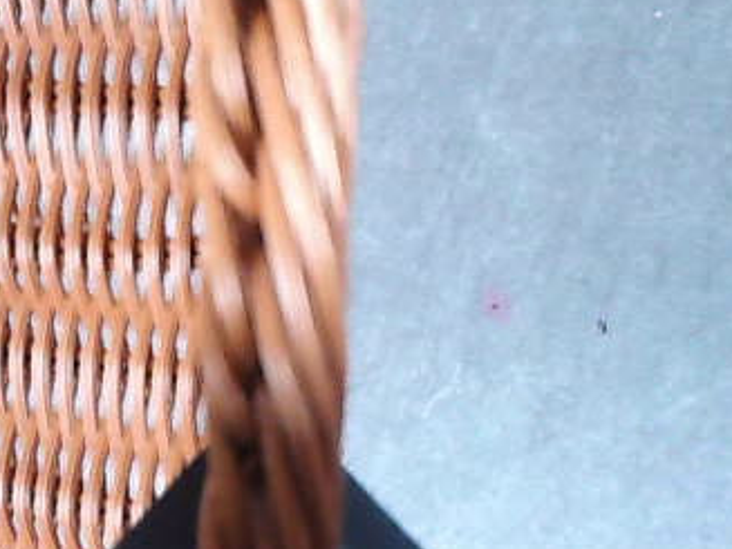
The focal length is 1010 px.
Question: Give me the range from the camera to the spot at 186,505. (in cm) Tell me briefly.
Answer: The depth of the spot at 186,505 is 10.6 centimetres.

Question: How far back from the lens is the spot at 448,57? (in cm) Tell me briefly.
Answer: The spot at 448,57 lies at roughly 38.1 centimetres from the camera.

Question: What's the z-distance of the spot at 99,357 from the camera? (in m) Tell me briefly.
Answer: Looking through the camera, the spot at 99,357 is about 0.180 metres away.

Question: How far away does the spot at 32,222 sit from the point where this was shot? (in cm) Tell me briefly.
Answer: Relative to the camera, the spot at 32,222 sits at a depth of 18.6 centimetres.

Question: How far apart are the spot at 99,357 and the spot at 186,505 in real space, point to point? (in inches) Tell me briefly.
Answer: distance from the spot at 99,357 to the spot at 186,505 is roughly 3.1 inches

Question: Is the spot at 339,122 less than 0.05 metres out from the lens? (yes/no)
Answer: No

